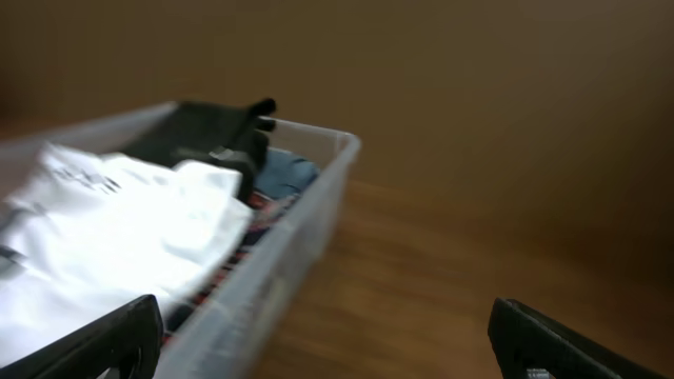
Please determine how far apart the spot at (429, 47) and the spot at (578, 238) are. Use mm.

Just about 382 millimeters.

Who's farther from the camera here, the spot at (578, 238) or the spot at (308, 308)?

The spot at (578, 238) is the more distant one.

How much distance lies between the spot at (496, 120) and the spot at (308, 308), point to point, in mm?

Around 410 millimeters, point to point.

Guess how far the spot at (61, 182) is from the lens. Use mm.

I'd estimate 246 millimeters.

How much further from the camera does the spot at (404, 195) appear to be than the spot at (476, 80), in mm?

Approximately 91 millimeters.

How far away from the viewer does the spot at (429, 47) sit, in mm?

Around 516 millimeters.

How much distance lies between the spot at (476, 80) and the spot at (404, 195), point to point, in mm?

They're about 219 millimeters apart.

